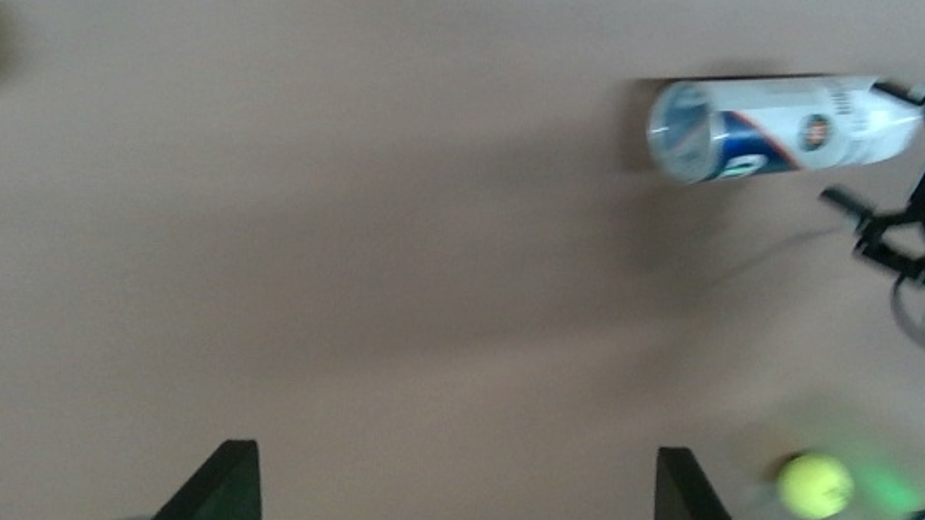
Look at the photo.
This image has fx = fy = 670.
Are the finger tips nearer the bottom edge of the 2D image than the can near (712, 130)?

yes

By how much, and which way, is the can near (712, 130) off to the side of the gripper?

15.2 cm right

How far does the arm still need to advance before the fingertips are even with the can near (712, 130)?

29.7 cm

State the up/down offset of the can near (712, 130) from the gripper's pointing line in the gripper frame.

10.3 cm up

